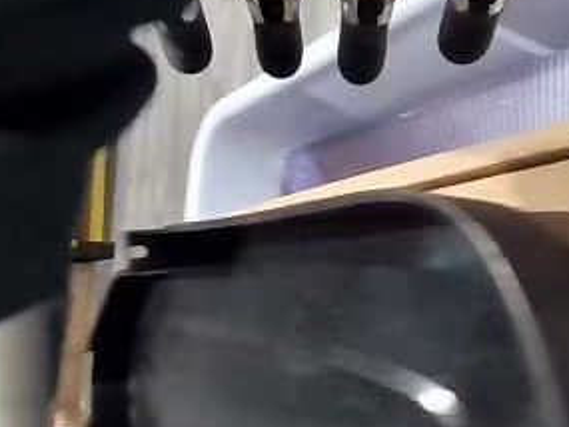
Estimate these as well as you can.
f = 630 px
real distance pixel (44, 86) to pixel (430, 378) ... 12 cm.
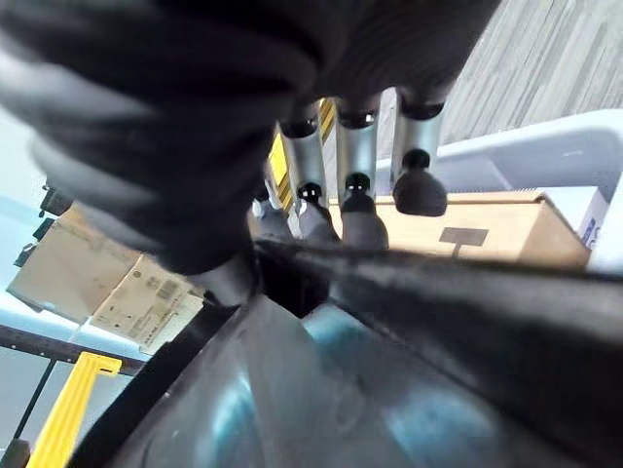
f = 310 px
real distance pixel (289, 441) to pixel (369, 340) ... 3 cm.
